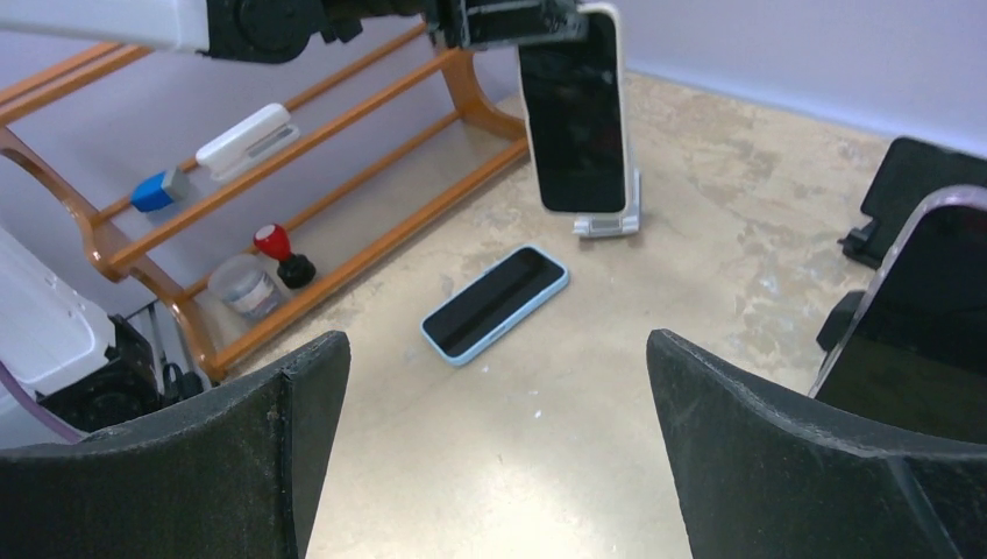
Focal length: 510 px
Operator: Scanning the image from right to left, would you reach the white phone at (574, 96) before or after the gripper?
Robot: Before
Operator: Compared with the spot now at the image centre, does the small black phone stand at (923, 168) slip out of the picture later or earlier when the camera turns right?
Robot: Later
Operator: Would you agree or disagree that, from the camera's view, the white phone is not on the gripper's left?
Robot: Agree
